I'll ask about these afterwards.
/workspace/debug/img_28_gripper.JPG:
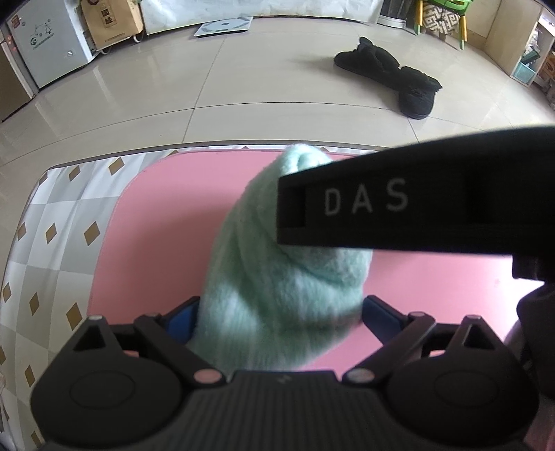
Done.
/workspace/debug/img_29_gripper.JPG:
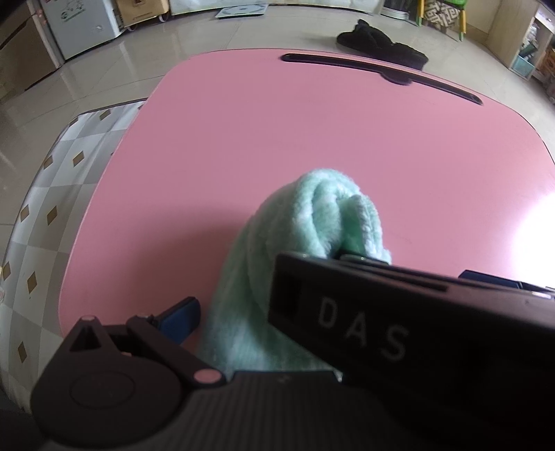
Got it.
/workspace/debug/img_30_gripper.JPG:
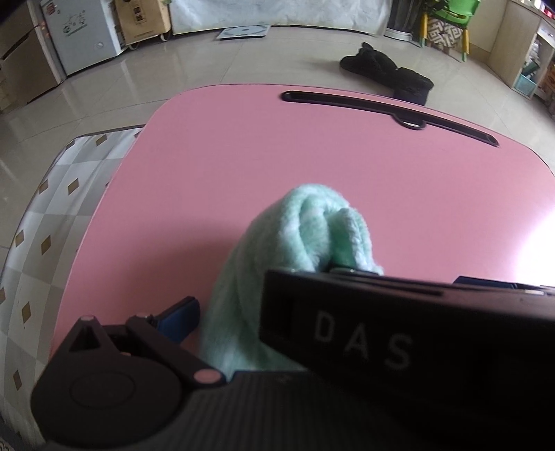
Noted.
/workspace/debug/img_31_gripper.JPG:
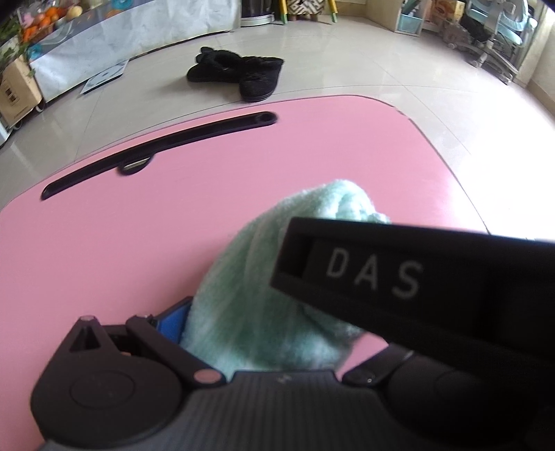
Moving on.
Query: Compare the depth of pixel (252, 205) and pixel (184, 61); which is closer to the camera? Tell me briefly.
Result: Pixel (252, 205), I think.
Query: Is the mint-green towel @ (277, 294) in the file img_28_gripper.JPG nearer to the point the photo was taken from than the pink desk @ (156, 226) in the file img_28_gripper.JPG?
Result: Yes.
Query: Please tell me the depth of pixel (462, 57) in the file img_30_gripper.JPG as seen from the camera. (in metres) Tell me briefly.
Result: It's roughly 1.051 m from the lens.
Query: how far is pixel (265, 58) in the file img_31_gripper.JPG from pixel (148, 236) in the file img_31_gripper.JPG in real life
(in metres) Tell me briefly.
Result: About 0.732 m.
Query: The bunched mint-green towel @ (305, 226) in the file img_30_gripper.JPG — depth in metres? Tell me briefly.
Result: Roughly 0.105 m from the viewpoint.
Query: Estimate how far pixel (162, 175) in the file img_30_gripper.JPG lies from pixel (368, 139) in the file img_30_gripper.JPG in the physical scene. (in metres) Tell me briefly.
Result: Looks like 0.193 m.
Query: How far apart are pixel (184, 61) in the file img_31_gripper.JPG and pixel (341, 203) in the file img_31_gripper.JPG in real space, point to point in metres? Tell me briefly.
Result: Around 1.189 m, point to point.
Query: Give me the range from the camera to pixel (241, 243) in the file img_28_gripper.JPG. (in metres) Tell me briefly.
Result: 0.114 m.
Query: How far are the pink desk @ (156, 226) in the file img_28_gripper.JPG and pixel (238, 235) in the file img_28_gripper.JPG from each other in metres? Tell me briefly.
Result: About 0.099 m, straight-line.
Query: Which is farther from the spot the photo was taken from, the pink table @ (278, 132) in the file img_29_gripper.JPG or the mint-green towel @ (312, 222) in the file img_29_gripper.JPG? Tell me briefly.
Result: The pink table, it's more distant.
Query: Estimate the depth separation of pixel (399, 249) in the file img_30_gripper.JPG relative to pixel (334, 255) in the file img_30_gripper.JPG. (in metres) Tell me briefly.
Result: That's about 0.069 m.
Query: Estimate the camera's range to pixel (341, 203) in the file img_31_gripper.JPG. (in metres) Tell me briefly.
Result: It's about 0.105 m away.
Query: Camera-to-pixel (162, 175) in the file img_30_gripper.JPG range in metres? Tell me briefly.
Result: Roughly 0.206 m.
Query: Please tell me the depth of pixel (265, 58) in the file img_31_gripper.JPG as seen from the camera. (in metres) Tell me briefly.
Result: Somewhere near 0.651 m.
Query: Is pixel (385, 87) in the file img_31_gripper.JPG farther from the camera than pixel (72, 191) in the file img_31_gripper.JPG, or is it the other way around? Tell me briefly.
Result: Pixel (385, 87) in the file img_31_gripper.JPG is further.
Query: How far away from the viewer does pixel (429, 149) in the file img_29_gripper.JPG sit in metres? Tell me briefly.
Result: Approximately 0.207 m.
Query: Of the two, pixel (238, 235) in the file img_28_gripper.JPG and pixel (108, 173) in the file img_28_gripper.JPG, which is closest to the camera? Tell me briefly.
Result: That would be pixel (238, 235) in the file img_28_gripper.JPG.
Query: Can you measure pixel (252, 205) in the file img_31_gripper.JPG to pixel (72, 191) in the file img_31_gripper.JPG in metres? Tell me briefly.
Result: Around 0.200 m.
